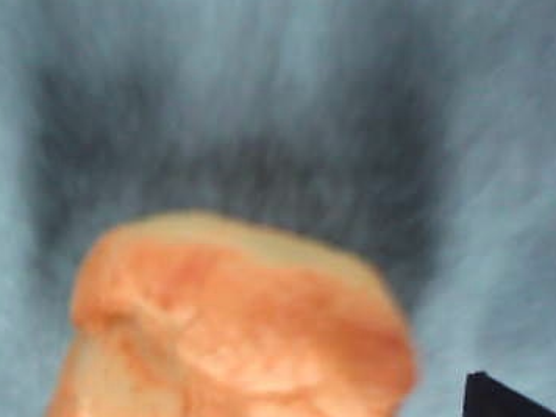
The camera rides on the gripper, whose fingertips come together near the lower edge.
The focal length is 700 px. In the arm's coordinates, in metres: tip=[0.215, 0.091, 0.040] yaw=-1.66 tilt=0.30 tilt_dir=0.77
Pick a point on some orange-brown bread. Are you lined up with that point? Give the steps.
Orange-brown bread: at (239, 375)
Where the gripper would land: (210, 398)
Gap right in the picture: about 0.008 m
Gap up in the picture: about 0.010 m
Picture right, in the arm's axes = (cos(yaw), sin(yaw)) = (cos(-1.66), sin(-1.66)) = (-0.089, -0.996)
Picture up, in the arm's axes = (-sin(yaw), cos(yaw)) = (0.996, -0.089)
Move = gap right * picture right + gap up * picture up = 0.008 * (-0.089, -0.996) + 0.010 * (0.996, -0.089) = (0.009, -0.009) m
Goal = tip + move = (0.215, 0.091) + (0.009, -0.009) = (0.224, 0.082) m
Distance to move = sqrt(0.009^2 + (-0.009)^2) = 0.013 m
Lined up (within 0.02 m)? 0.013 < 0.02, so yes
